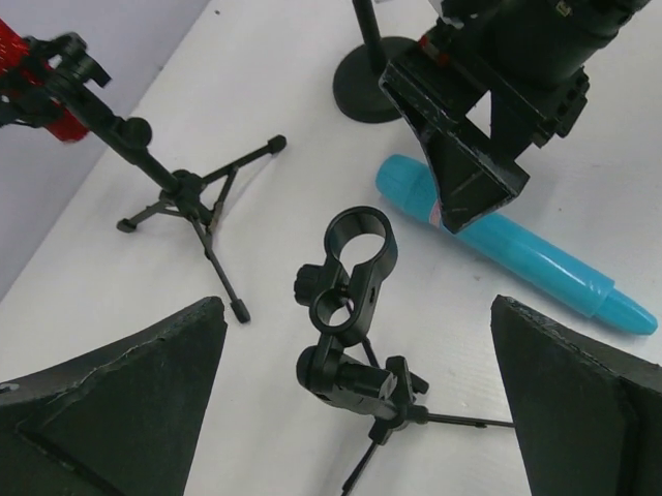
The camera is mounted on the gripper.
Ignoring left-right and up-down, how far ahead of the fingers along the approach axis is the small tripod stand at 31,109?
Looks like 18.8 cm.
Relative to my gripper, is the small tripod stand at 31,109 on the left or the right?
I'm going with left.
